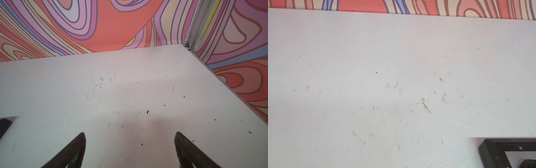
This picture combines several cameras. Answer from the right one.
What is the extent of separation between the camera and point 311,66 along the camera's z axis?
0.910 feet

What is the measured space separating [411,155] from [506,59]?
0.22 m

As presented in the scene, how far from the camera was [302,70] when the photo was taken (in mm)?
270

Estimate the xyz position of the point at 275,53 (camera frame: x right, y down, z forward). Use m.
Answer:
(-0.172, -0.037, 0.287)

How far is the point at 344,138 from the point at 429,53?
17.8 centimetres

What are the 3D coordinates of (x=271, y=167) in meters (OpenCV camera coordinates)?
(-0.115, 0.068, 0.173)

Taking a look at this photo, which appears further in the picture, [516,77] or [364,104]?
[516,77]

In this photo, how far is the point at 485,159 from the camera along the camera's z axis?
0.666 feet

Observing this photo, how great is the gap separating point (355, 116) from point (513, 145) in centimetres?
15.4

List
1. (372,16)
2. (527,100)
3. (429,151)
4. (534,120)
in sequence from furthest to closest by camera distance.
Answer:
(372,16) > (527,100) > (534,120) > (429,151)

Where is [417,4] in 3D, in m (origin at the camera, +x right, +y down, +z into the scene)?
(0.025, -0.134, 0.443)

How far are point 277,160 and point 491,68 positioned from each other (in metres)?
0.28

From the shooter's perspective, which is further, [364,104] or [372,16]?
[372,16]

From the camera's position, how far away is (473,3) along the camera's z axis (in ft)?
1.50

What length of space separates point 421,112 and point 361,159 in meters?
0.09

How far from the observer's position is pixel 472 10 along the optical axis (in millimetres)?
464

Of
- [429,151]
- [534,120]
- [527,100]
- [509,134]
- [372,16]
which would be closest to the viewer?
[429,151]

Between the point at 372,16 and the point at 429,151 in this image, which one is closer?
the point at 429,151

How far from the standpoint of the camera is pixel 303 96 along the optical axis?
23.9cm

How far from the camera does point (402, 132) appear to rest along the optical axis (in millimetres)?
222

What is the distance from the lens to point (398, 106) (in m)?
0.25

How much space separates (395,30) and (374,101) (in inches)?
6.05

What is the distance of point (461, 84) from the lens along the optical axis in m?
0.29
